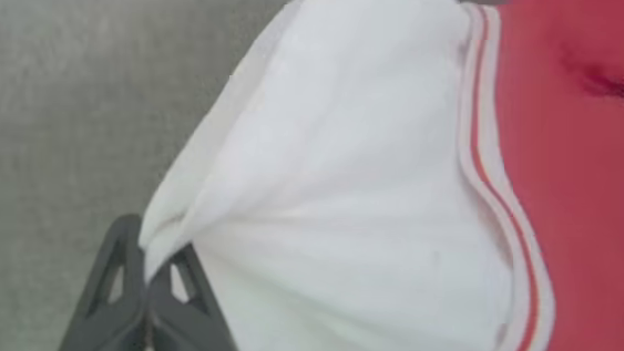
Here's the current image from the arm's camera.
nearer to lens (point [39, 178] / point [207, 49]) = point [39, 178]
point [106, 205] depth (cm) = 18.7
point [106, 205] → point [151, 168] length (cm) = 2.1
depth reading for point [23, 341] (cm) = 17.2
straight-line distance point [52, 195] to point [39, 178] (cm) = 0.8
point [151, 168] distance from viewpoint (cm) = 19.4
